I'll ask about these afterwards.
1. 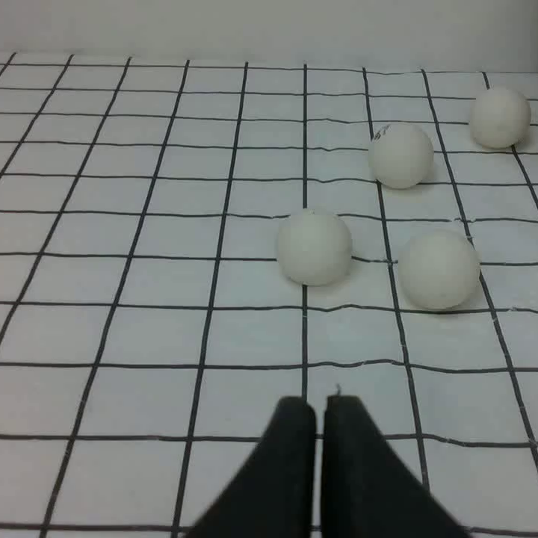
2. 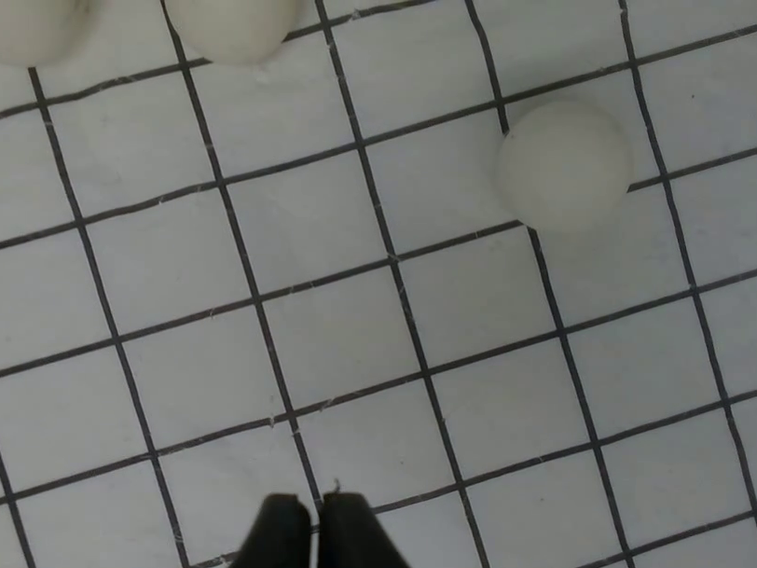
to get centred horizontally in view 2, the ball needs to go left.
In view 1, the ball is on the right.
